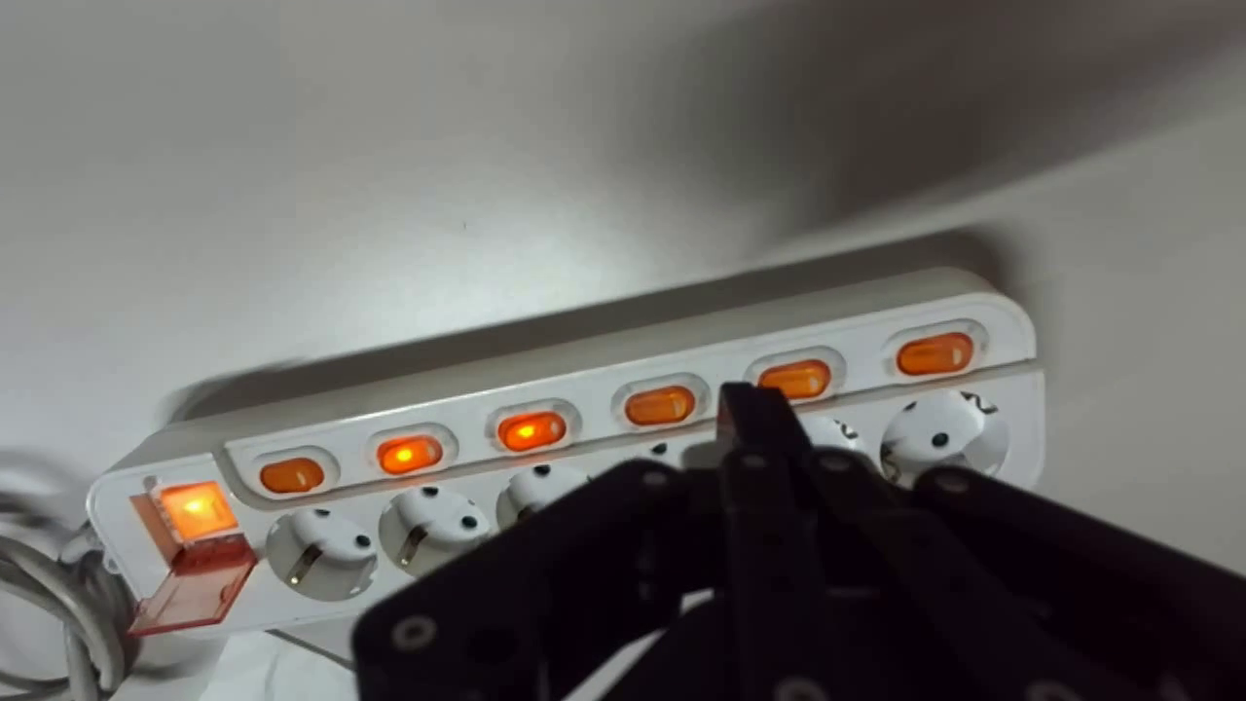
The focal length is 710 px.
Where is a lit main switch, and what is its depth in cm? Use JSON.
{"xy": [197, 511], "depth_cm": 24.8}
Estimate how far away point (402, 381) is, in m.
0.253
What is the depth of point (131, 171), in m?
0.237
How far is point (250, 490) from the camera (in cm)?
24.4
